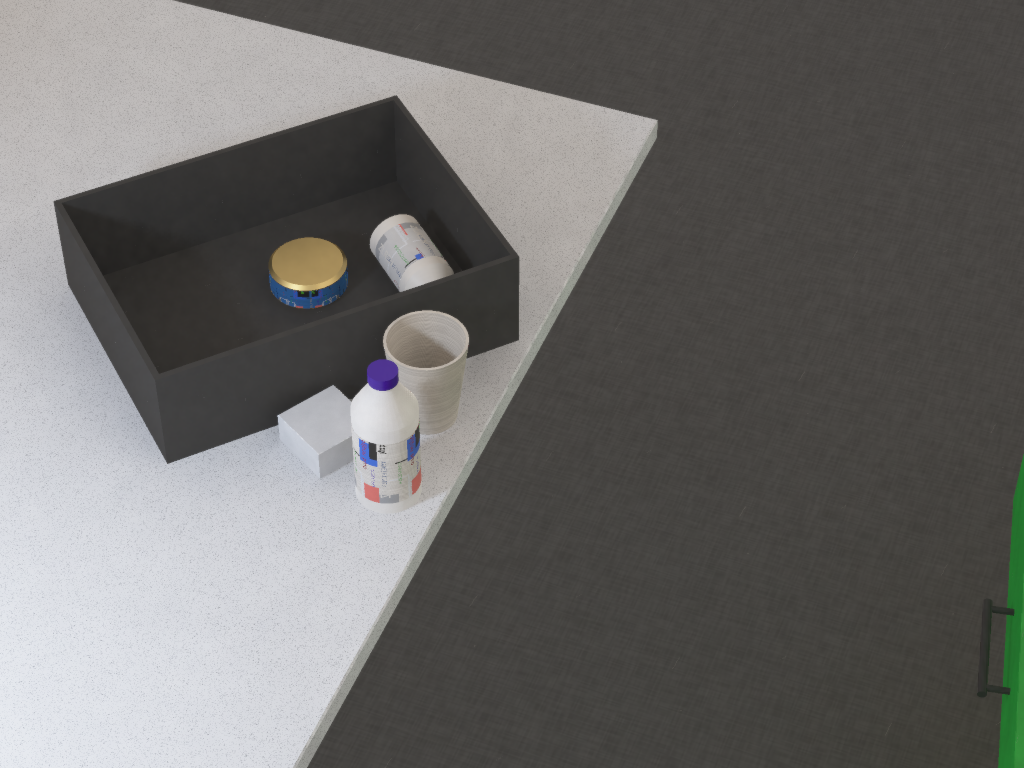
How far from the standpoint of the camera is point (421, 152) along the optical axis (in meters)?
2.59

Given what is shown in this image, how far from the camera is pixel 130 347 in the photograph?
2.37 metres

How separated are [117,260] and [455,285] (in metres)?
0.41

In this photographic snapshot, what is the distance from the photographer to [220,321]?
2538mm

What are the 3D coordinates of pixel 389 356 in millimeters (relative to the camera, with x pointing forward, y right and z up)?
(2353, -122, 27)

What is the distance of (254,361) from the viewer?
7.731 ft

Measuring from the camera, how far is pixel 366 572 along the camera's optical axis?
2294 mm

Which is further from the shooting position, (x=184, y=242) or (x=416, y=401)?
(x=184, y=242)

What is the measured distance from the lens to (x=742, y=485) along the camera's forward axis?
332.3 centimetres

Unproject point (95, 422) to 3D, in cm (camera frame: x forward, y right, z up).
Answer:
(243.5, -42.9, -4.0)

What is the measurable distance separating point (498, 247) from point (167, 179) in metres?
0.37

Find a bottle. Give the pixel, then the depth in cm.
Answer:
(407, 253), 252.9 cm

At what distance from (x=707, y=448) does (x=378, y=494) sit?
3.682 feet

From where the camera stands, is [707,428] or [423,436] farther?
[707,428]

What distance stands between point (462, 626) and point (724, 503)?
1.392 feet

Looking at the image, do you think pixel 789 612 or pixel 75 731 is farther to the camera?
pixel 789 612

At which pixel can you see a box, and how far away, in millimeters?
[319,431], 2377 millimeters

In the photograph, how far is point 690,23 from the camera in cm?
408.4

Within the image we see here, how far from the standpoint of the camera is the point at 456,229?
2.57 meters
